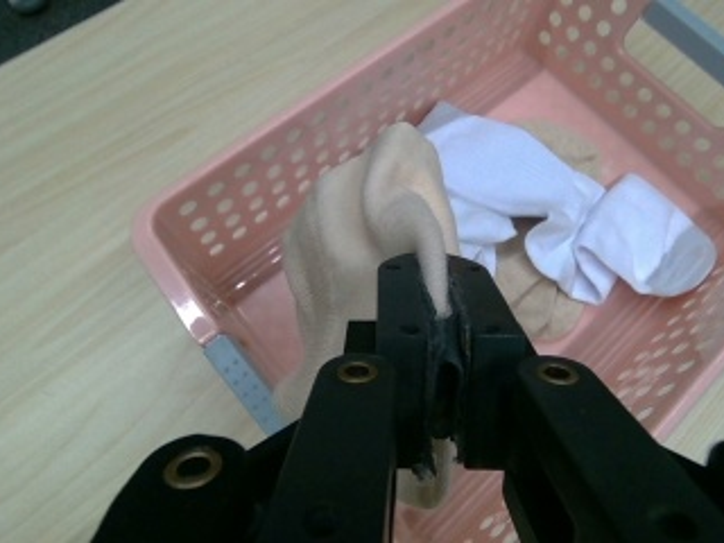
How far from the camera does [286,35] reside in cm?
34.8

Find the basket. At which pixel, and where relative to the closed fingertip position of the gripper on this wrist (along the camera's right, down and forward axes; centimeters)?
(188,295), offset (-8.4, 0.2, 8.6)

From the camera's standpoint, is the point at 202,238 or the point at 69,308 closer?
the point at 202,238

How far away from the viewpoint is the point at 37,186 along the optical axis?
1.002 ft

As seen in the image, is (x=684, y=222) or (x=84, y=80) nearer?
(x=684, y=222)

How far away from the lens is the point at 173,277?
7.94 inches

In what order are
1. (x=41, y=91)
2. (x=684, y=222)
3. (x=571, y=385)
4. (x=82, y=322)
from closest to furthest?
1. (x=571, y=385)
2. (x=82, y=322)
3. (x=684, y=222)
4. (x=41, y=91)

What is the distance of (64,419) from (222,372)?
132 mm

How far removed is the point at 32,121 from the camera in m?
0.320

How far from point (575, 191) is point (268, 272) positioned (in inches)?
7.41

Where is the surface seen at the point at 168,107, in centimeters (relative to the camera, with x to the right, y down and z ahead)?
(-12.6, -10.7, 32.6)

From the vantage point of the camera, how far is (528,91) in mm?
335

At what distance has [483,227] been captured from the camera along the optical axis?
0.842 ft

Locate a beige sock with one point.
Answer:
(383, 227)

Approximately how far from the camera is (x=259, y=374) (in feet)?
0.637

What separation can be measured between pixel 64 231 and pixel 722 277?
378 mm

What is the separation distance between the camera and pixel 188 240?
243 mm

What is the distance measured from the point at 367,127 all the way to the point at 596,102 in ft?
0.537

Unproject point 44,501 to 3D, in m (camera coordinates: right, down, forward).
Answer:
(-0.158, 0.115, 0.251)
